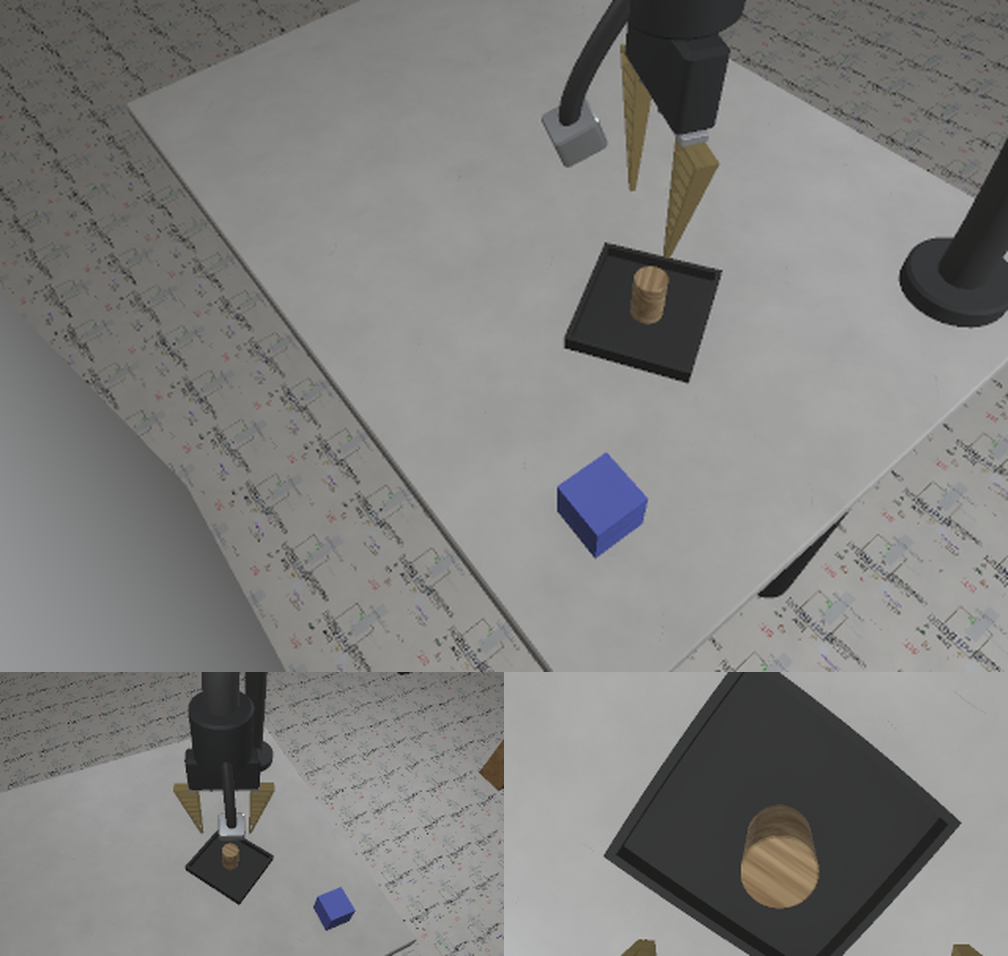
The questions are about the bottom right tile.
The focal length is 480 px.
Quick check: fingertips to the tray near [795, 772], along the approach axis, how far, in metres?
0.109 m

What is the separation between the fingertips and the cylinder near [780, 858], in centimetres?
6.4 cm

